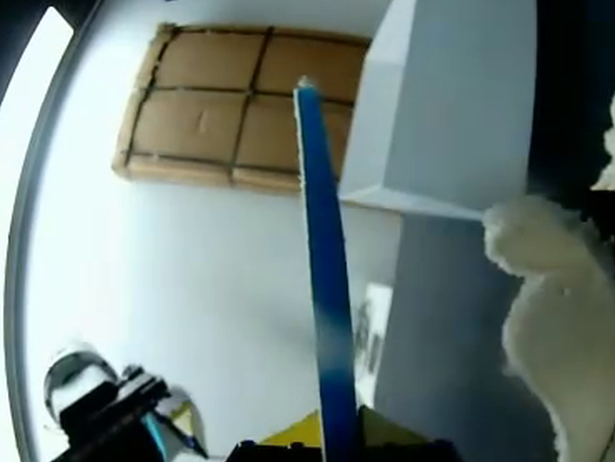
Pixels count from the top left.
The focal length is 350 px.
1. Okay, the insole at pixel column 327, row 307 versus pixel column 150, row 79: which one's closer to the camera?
The insole at pixel column 327, row 307
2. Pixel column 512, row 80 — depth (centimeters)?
28.7 cm
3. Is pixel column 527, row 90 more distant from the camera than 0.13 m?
Yes
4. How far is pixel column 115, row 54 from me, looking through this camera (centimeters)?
163.8 cm
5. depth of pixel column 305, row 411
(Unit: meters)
1.496 m
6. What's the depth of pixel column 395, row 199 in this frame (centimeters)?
37.6 cm
